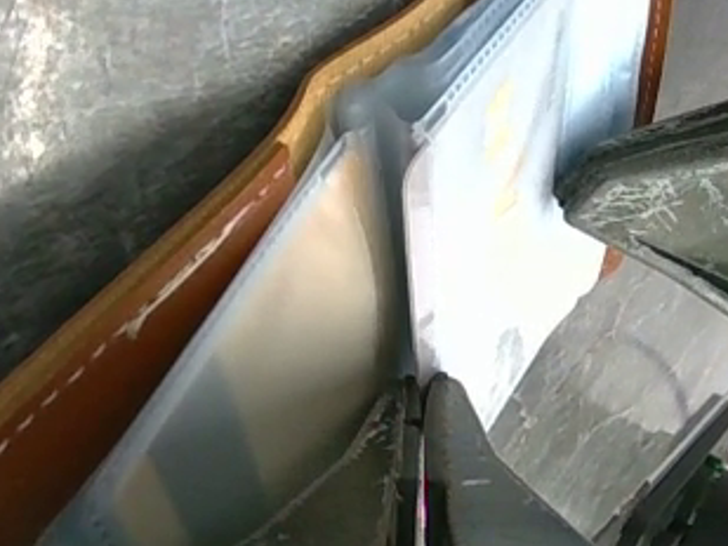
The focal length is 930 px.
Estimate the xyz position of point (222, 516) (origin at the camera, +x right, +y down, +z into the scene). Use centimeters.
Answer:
(-1.7, 2.9, 11.2)

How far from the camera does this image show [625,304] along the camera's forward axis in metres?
0.274

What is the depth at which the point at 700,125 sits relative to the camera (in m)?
0.165

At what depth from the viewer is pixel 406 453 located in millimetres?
112

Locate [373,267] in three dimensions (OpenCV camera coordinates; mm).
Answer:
(1, -1, 122)

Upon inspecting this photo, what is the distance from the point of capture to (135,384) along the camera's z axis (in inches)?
3.77

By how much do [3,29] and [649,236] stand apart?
0.412 feet

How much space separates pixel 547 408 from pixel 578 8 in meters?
0.132

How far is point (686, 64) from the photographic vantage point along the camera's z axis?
0.760 ft

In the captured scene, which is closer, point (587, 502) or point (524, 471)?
point (524, 471)

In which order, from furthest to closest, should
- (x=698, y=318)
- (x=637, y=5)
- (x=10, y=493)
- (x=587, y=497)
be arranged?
(x=698, y=318) → (x=587, y=497) → (x=637, y=5) → (x=10, y=493)

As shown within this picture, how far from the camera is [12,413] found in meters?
0.087

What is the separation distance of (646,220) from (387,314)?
0.064 m

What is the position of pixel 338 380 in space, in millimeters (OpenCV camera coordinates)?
(-3, 14, 125)

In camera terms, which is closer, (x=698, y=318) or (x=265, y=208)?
(x=265, y=208)

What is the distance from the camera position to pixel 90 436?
3.69 inches

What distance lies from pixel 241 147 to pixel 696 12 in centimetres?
15.8

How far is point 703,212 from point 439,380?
0.064 metres

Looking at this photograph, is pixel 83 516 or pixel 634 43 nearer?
pixel 83 516

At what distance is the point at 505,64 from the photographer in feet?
0.419

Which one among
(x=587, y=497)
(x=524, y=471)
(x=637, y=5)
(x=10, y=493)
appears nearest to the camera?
(x=10, y=493)

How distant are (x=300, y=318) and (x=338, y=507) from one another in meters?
0.028

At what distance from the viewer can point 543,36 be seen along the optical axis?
0.136 meters
